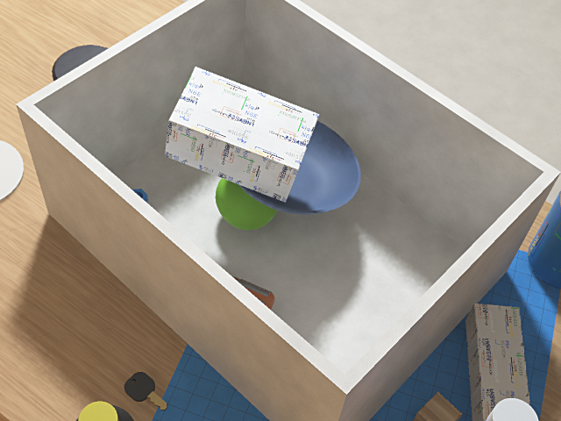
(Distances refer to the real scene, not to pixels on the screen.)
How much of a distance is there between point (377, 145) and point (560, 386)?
0.310 m

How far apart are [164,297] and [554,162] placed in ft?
4.886

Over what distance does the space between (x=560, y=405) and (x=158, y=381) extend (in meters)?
0.388

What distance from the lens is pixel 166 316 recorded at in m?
0.786

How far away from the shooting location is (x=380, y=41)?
7.307 feet

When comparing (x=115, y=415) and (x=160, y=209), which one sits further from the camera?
(x=160, y=209)

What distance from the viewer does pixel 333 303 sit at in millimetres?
823

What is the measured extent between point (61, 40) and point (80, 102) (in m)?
0.285

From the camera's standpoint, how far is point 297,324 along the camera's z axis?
0.807 metres

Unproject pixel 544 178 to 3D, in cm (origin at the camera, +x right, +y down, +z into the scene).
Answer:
(23.7, -2.9, 72.1)

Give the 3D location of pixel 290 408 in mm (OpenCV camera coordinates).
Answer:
(9, 170, 690)

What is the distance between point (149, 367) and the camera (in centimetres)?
77.4

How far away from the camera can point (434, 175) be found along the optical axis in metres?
0.838

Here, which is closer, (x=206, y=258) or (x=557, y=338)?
(x=206, y=258)

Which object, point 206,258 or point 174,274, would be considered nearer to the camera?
point 206,258

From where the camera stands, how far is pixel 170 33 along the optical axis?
32.53 inches

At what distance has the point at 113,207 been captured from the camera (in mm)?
711
